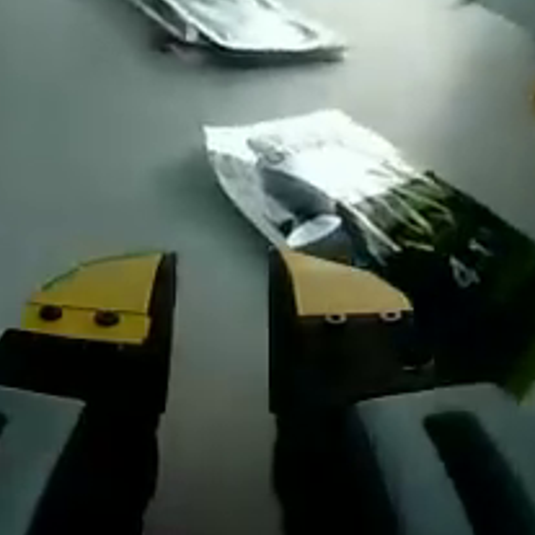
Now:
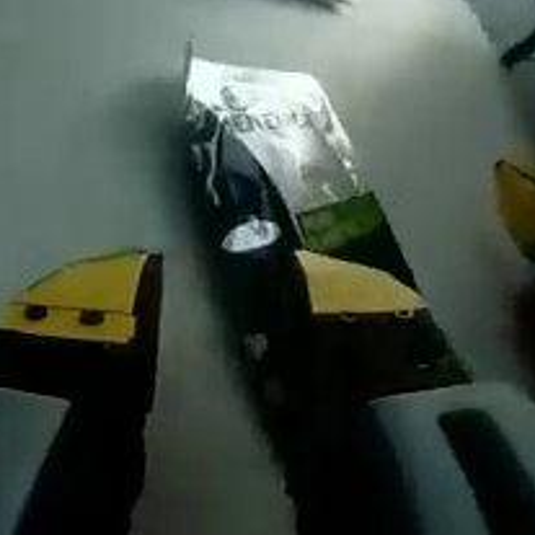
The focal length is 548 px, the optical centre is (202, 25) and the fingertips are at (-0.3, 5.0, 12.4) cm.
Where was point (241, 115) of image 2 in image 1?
[271, 153]
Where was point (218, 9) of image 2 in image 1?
[228, 96]
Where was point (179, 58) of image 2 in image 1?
[196, 135]
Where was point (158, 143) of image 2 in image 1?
[196, 196]
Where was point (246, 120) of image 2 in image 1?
[277, 155]
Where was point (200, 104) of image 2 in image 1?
[226, 156]
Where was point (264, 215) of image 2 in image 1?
[321, 213]
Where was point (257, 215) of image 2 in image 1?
[313, 215]
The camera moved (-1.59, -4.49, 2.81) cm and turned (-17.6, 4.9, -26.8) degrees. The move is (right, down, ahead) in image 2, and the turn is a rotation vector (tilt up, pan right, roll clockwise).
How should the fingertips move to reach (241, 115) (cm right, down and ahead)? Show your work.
Match in image 1: (271, 153)
Lens distortion: small
Without the rotation = (271, 153) rotated by (17.6, -4.9, 26.8) degrees = (199, -6)
Disparity in y = -6 - 115 = -121 px
Pixels from centre = -6 - 25 = -31 px
Depth = (focal length * move down - pixels from centre * move ahead) / disparity = (548 * (-4.49) - (-31) * 2.81) / (-121) = (-2460.52 - (-87.11)) / (-121) = -2373.41 / (-121) = 19.6 cm
Right of the camera = (x - centre x) * depth / focal length = (241 - 202) * 19.6 / 548 = 1.4 cm
Down from the camera = (y - centre y) * depth / focal length = (115 - 25) * 19.6 / 548 = 3.2 cm
Offset = (right, down, depth) - fingertips = (1.4, 3.2, 19.6) - (-0.3, 5.0, 12.4) = (1.7, -1.8, 7.2) cm
Between the fingers? no
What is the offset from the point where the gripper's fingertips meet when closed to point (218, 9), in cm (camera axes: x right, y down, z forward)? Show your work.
Match in image 1: (228, 96)
Lens distortion: small
Without the rotation = (228, 96) rotated by (17.6, -4.9, 26.8) degrees = (187, -75)
Disparity in y = -75 - 9 = -84 px
Pixels from centre = -75 - 25 = -100 px
Depth = (focal length * move down - pixels from centre * move ahead) / disparity = (548 * (-4.49) - (-100) * 2.81) / (-84) = (-2460.52 - (-281)) / (-84) = -2179.52 / (-84) = 25.9 cm
Right of the camera = (x - centre x) * depth / focal length = (218 - 202) * 25.9 / 548 = 0.8 cm
Down from the camera = (y - centre y) * depth / focal length = (9 - 25) * 25.9 / 548 = -0.8 cm
Offset = (right, down, depth) - fingertips = (0.8, -0.8, 25.9) - (-0.3, 5.0, 12.4) = (1.1, -5.8, 13.5) cm
Between the fingers? no
